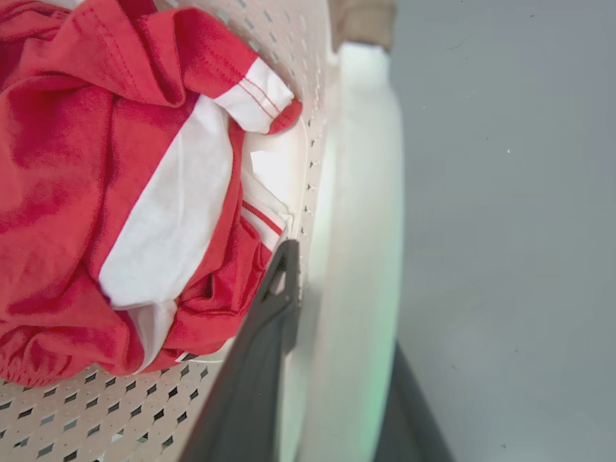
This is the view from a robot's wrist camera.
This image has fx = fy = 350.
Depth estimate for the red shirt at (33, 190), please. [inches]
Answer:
Close to 6.9 inches.
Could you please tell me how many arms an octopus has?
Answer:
An octopus has eight arms.
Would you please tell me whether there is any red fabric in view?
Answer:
Yes, there is red fabric in view.
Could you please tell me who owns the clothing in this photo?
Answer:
I'm sorry, but I can't tell who owns the clothing from a photo.
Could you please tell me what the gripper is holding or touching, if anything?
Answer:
The gripper's dark fingers appear to be on either side of the rim of a white basket with small holes.
